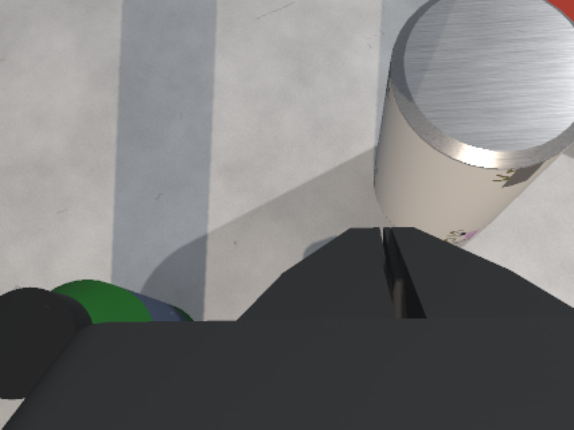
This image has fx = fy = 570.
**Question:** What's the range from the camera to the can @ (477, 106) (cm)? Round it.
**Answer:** Maybe 17cm.

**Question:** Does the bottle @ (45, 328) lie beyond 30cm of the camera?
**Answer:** nope

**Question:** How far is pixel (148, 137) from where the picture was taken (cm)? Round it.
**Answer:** Estimated at 31cm.

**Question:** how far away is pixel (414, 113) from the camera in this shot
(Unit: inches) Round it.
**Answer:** Maybe 7in.

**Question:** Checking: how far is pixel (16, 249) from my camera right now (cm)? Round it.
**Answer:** Looks like 30cm.

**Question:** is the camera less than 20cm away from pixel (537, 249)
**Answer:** nope

